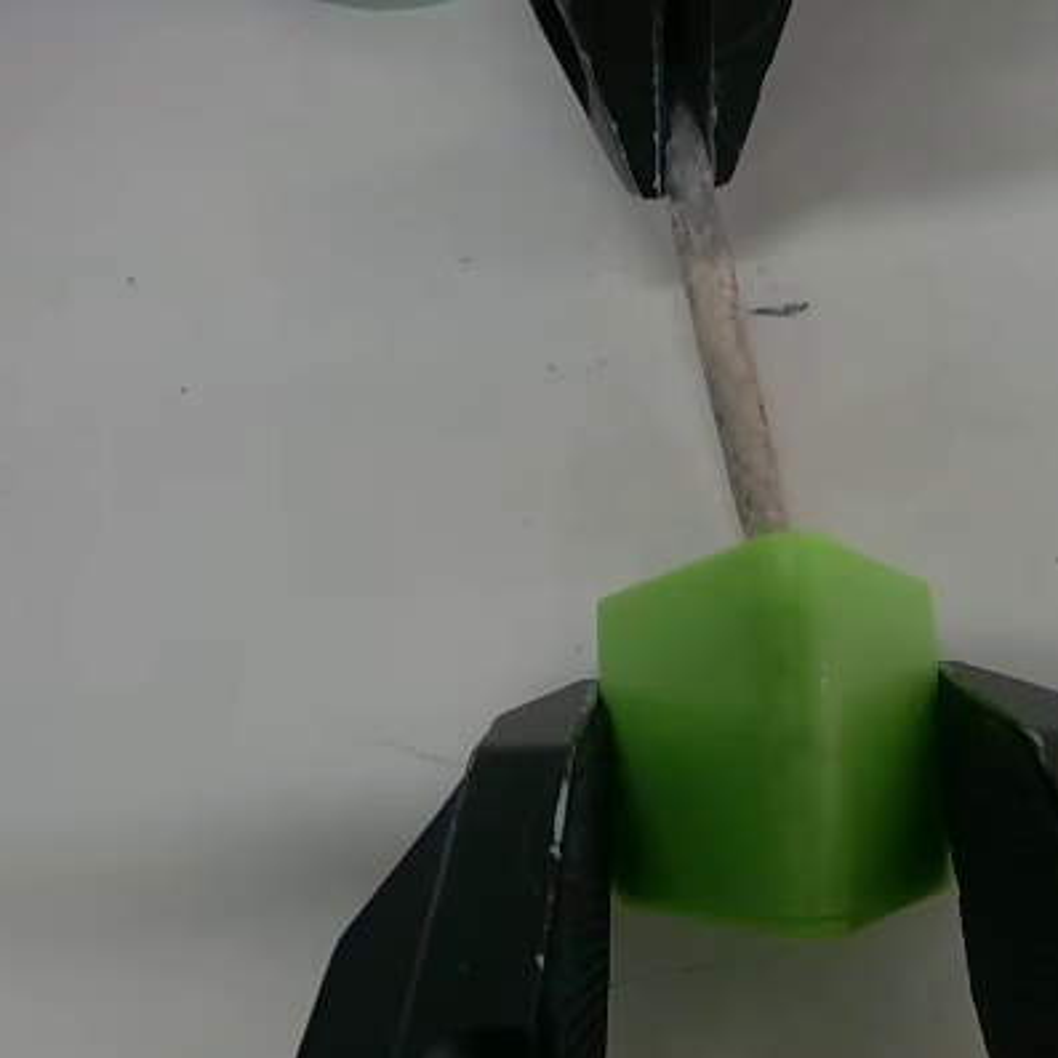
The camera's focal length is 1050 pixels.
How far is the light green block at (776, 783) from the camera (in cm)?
7.9
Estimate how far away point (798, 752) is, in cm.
7.9
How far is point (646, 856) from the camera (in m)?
0.088
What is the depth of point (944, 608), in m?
0.102
